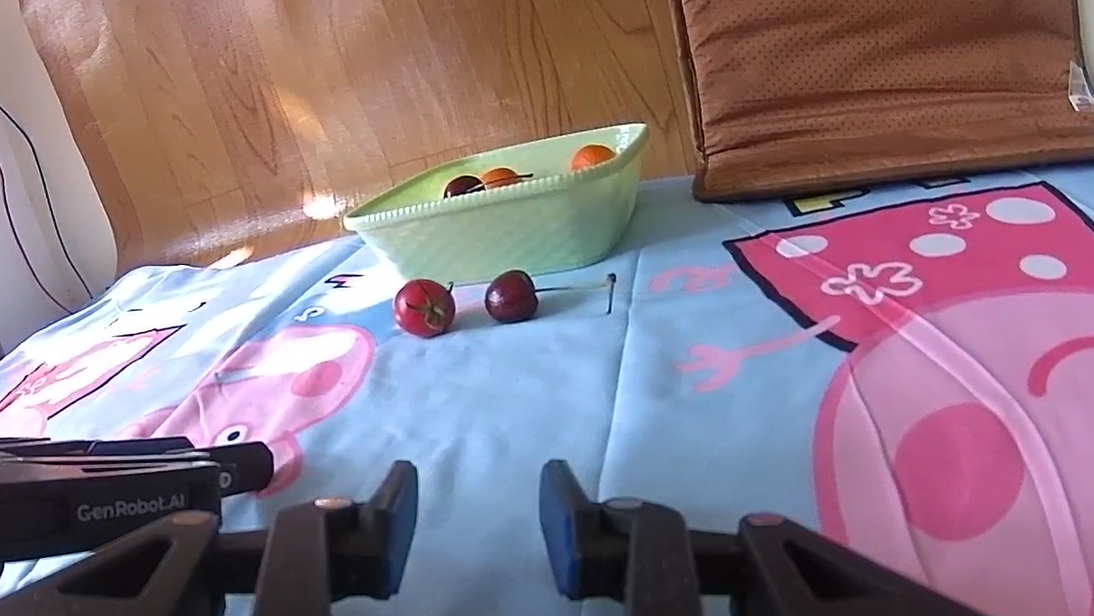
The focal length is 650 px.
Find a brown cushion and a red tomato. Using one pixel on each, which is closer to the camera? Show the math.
Brown cushion: at (873, 22), depth: about 39.5 cm
Red tomato: at (425, 308), depth: about 30.5 cm
Comparison: 30.5 < 39.5
Closer to the camera: red tomato
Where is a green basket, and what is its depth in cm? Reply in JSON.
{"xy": [550, 221], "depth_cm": 33.1}
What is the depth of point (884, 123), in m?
0.416
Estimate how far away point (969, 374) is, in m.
0.163
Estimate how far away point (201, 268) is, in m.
0.640
